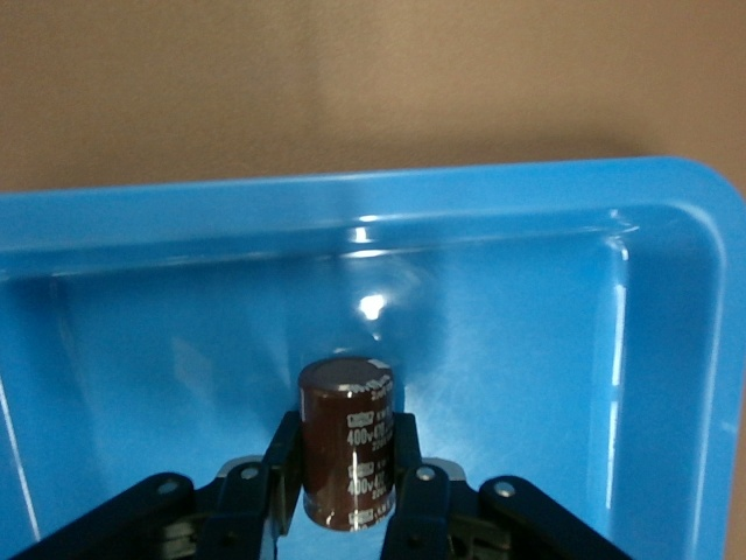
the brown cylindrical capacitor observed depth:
0.129 m
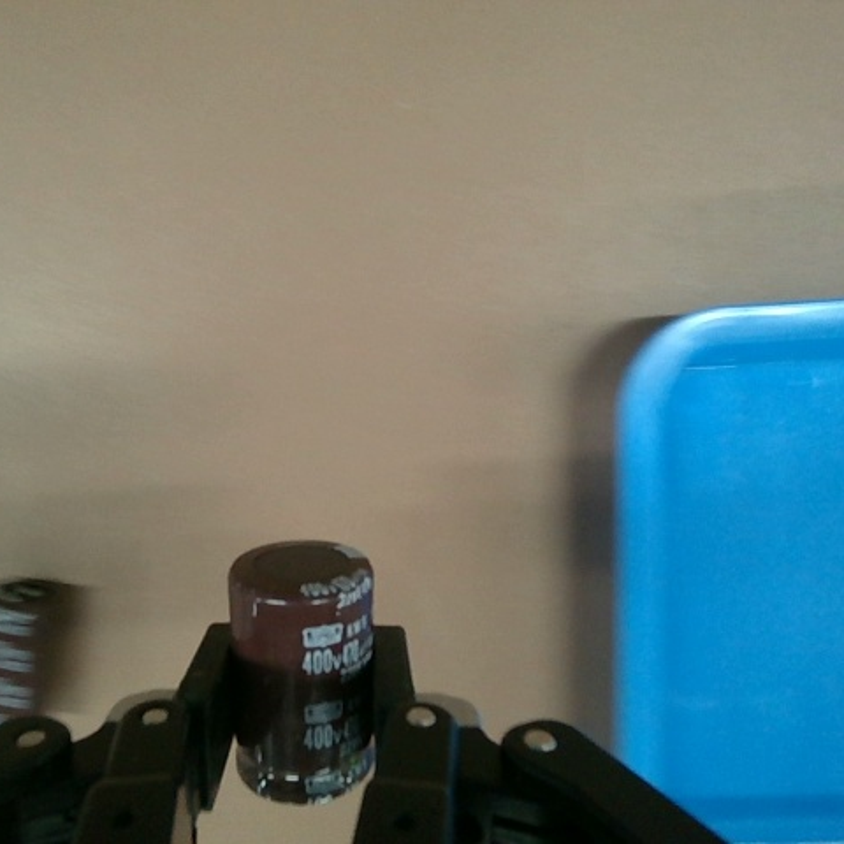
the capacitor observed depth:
0.130 m
